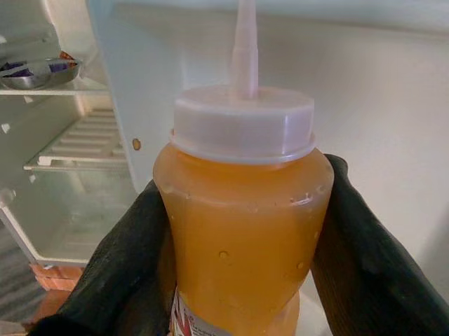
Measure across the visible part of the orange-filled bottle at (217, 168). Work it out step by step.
True size ≈ 4.3 cm
Edges: (154, 168), (331, 168)
Size in the image = 331 - 154 = 177 px
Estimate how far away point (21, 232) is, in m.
0.636
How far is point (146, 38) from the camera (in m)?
0.249
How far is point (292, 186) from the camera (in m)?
0.061
